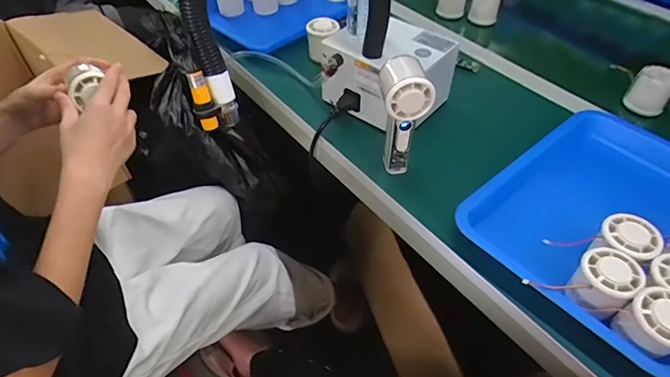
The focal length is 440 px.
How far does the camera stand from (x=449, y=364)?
0.751 metres

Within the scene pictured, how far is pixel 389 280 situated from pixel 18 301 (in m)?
0.656

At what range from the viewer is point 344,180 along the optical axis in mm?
661

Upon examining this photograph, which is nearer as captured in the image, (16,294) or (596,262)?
(16,294)

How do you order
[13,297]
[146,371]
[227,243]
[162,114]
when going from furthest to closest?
1. [227,243]
2. [162,114]
3. [146,371]
4. [13,297]

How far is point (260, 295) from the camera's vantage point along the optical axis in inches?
34.50

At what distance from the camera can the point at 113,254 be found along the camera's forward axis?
0.743 meters

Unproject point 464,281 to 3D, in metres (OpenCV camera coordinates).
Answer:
(0.154, 0.112, 0.522)

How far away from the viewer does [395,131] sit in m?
0.550

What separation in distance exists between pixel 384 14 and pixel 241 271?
533 mm

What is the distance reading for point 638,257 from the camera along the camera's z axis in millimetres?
439

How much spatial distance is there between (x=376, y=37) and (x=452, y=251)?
0.973ft

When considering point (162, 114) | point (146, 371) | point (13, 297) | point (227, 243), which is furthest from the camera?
point (227, 243)

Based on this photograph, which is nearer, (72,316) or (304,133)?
(72,316)

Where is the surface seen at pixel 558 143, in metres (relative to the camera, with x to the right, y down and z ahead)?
(0.347, -0.069, 0.684)

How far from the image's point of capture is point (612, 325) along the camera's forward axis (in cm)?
42.7

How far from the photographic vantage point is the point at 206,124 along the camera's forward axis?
494mm

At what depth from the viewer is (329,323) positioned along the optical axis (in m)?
1.201

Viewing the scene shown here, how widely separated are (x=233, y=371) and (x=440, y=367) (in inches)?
21.25

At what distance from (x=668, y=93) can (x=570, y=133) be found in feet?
0.508

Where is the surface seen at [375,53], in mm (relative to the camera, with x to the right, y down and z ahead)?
(56, -185, 607)

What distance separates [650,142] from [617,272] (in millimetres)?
269

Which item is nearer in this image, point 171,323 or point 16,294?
point 16,294
